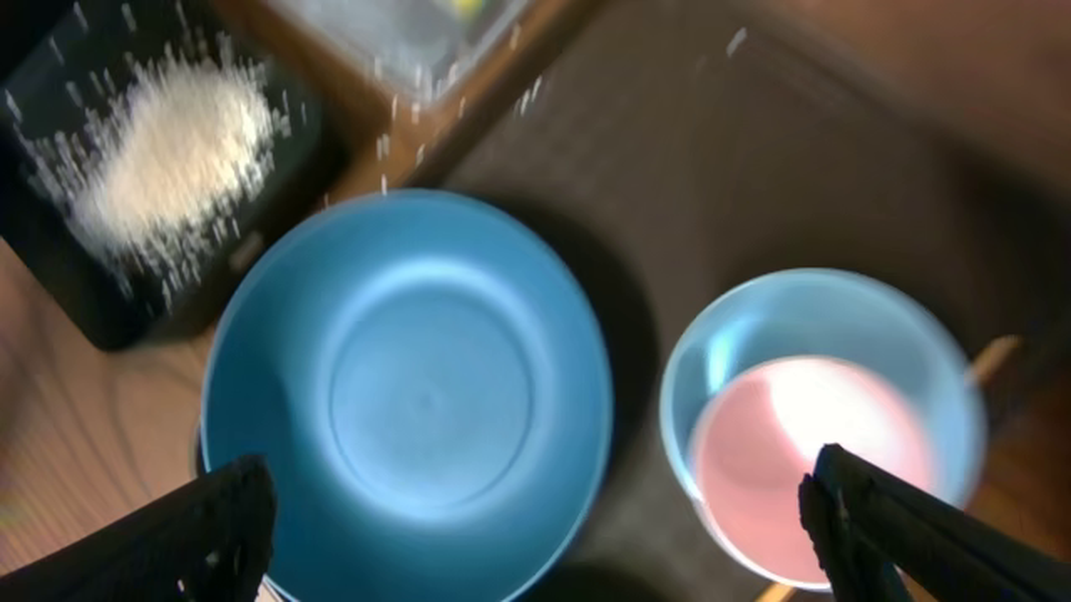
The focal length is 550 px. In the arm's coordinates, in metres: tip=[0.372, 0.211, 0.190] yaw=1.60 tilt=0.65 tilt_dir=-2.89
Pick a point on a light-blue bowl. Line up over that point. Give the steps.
Light-blue bowl: at (804, 318)
Going straight down, the gripper lands at: (590, 445)
Gap right in the image ≈ 0.097 m
Gap up in the image ≈ 0.056 m
Image right, in the arm's axes = (cos(yaw), sin(yaw)) = (cos(1.60), sin(1.60)) = (-0.029, 1.000)
Image up, in the arm's axes = (-sin(yaw), cos(yaw)) = (-1.000, -0.029)
Move = gap right × image right + gap up × image up = 0.097 × (-0.029, 1.000) + 0.056 × (-1.000, -0.029) = (-0.059, 0.095) m
Target = tip + move = (0.372, 0.211) + (-0.059, 0.095) = (0.313, 0.306) m
Distance to move = √((-0.059)² + 0.095²) = 0.112 m
Lined up before the move (within 0.02 m)? 0.112 ≥ 0.02, so no
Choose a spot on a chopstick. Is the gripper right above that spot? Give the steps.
Chopstick: at (991, 355)
Going straight down, the gripper lands at: (590, 445)
Gap right in the image ≈ 0.188 m
Gap up in the image ≈ 0.042 m
Image right, in the arm's axes = (cos(yaw), sin(yaw)) = (cos(1.60), sin(1.60)) = (-0.029, 1.000)
Image up, in the arm's axes = (-sin(yaw), cos(yaw)) = (-1.000, -0.029)
Move = gap right × image right + gap up × image up = 0.188 × (-0.029, 1.000) + 0.042 × (-1.000, -0.029) = (-0.047, 0.187) m
Target = tip + move = (0.372, 0.211) + (-0.047, 0.187) = (0.325, 0.398) m
Distance to move = √((-0.047)² + 0.187²) = 0.193 m
Lined up (within 0.02 m)? 0.193 ≥ 0.02, so no
